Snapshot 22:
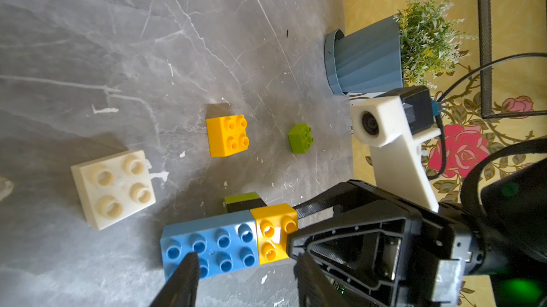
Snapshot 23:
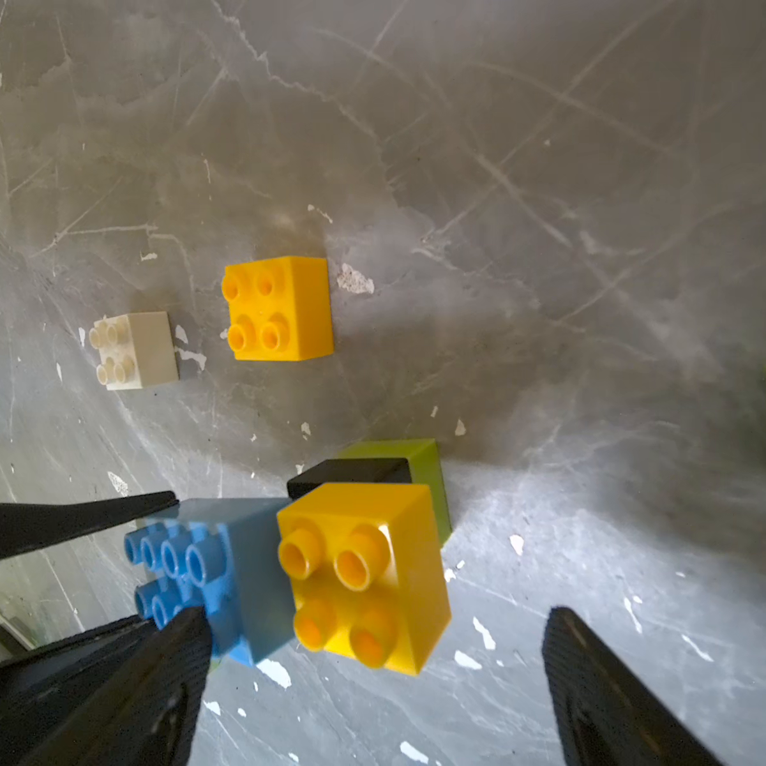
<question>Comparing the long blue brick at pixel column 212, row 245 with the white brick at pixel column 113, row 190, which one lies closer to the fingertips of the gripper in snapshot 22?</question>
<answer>the long blue brick</answer>
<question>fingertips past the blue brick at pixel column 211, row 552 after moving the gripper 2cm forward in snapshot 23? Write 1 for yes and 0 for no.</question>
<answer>1</answer>
